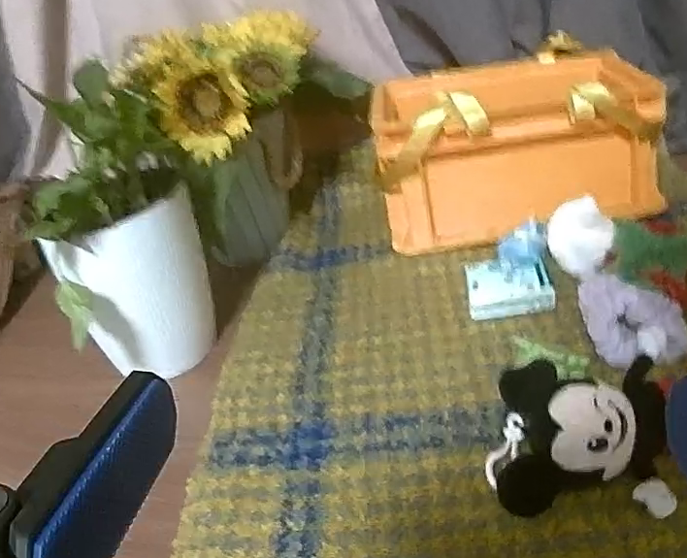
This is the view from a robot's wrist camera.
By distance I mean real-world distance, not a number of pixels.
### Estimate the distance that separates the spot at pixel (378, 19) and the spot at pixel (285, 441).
0.579 meters

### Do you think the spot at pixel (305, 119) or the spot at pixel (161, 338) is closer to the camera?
the spot at pixel (161, 338)

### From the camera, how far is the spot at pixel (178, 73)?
0.512 meters

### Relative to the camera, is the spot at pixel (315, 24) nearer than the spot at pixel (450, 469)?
nope

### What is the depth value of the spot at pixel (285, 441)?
0.412 meters

